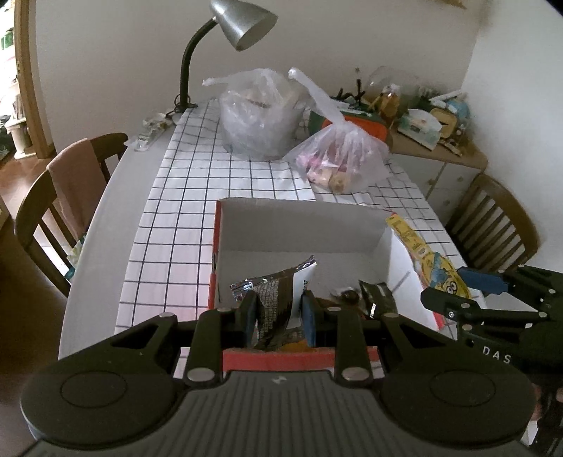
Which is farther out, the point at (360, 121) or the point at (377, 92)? the point at (377, 92)
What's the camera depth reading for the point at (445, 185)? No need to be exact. 92cm
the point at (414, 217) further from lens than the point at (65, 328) yes
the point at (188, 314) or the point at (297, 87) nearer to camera the point at (188, 314)
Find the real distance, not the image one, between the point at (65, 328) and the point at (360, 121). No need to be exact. 71cm
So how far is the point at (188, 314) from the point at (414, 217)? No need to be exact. 53cm
